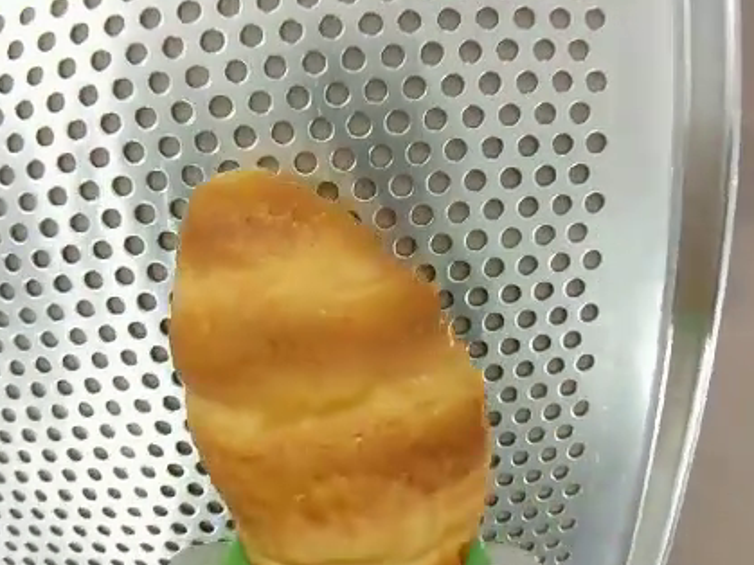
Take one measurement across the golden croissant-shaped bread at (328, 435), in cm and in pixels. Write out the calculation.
Real size ≈ 4.8 cm
Edges: (217, 481), (478, 374)
Size in pixels = √((478 - 217)² + (481 - 374)²) = 282 px
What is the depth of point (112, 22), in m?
0.12
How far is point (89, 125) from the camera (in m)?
0.13
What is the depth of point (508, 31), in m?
0.13
